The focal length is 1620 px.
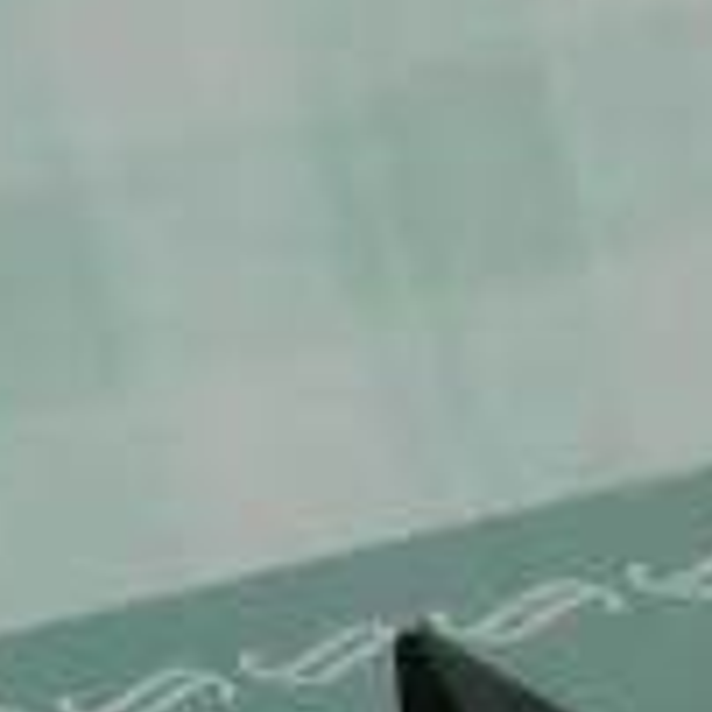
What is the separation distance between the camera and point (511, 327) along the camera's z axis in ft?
0.989

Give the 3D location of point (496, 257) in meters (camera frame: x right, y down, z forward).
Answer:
(0.025, -0.018, 0.299)

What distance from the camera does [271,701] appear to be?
0.312 metres

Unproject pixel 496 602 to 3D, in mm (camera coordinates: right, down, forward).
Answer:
(26, 47, 312)

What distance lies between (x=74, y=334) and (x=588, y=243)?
0.095 m

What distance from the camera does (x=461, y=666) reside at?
7.24 inches

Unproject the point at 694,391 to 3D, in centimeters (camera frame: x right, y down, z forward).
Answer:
(6.1, 0.6, 30.6)

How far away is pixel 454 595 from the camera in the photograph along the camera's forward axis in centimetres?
31.1

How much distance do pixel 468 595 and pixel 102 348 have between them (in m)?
0.084

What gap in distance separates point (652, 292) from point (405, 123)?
0.054 metres

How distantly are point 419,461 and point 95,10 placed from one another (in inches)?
4.01

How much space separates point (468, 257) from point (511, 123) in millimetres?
25

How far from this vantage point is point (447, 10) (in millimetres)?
289

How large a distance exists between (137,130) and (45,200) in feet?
0.070

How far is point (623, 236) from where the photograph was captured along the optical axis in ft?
0.983

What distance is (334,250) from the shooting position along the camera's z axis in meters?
0.297

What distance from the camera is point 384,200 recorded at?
295 millimetres

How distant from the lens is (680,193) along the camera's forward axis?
0.299 meters
